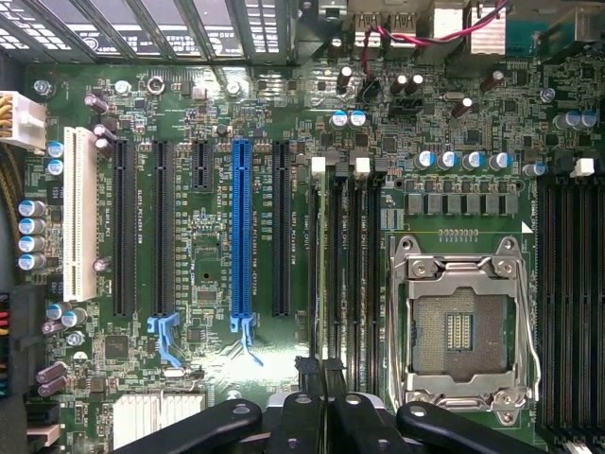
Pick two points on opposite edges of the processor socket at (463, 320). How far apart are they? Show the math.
Actual span ≈ 8.4 cm
Edges: (463, 409), (464, 255)
Span in the image = √((464 − 463)² + (409 − 255)²) = 154 px
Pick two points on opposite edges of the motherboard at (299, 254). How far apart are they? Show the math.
Actual span ≈ 27.3 cm
Edges: (28, 258), (537, 252)
Span in the image = √((537 − 28)² + (258 − 252)²) = 509 px
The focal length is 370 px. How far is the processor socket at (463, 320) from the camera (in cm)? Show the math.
Depth = focal length × actual span / span in the image = 370 × 8.4 / 154 = 20.2 cm
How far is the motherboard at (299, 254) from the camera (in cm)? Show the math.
Depth = focal length × actual span / span in the image = 370 × 27.3 / 509 = 19.8 cm
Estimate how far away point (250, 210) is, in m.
0.20
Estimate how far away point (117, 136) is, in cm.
19.8
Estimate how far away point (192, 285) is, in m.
0.20
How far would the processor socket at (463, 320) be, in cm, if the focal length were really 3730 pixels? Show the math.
Depth = focal length × actual span / span in the image = 3730 × 8.4 / 154 = 203.5 cm
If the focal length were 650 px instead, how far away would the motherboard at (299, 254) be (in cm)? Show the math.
Depth = focal length × actual span / span in the image = 650 × 27.3 / 509 = 34.9 cm
